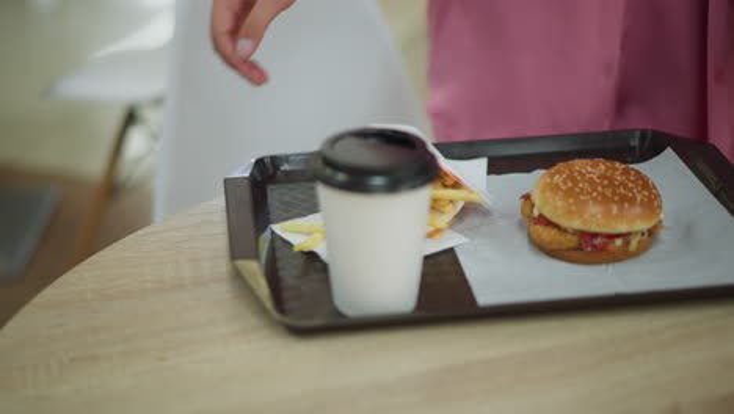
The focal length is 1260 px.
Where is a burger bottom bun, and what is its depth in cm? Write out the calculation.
Position in the image: (595, 254)
Edge pixels: (534, 243), (645, 251)
Apparent size = √((645 - 534)² + (251 - 243)²) = 111 px
Actual size ≈ 9.1 cm
Depth = focal length × actual size / apparent size = 1260 × 9.1 / 111 = 103.3 cm
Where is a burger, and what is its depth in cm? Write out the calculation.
Position in the image: (593, 212)
Edge pixels: (521, 210), (662, 212)
Apparent size = √((662 - 521)² + (212 - 210)²) = 141 px
Actual size ≈ 11.7 cm
Depth = focal length × actual size / apparent size = 1260 × 11.7 / 141 = 104.6 cm
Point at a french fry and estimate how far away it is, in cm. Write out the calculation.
Position in the image: (455, 195)
Edge pixels: (432, 193), (479, 196)
Apparent size = √((479 - 432)² + (196 - 193)²) = 47 px
Actual size ≈ 4.0 cm
Depth = focal length × actual size / apparent size = 1260 × 4.0 / 47 = 107.2 cm
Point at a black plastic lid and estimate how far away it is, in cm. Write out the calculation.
Position in the image: (375, 162)
Edge pixels: (316, 160), (436, 163)
Apparent size = √((436 - 316)² + (163 - 160)²) = 120 px
Actual size ≈ 8.5 cm
Depth = focal length × actual size / apparent size = 1260 × 8.5 / 120 = 89.2 cm
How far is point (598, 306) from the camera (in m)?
0.959
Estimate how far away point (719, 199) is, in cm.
109.3
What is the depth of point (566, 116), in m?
1.361
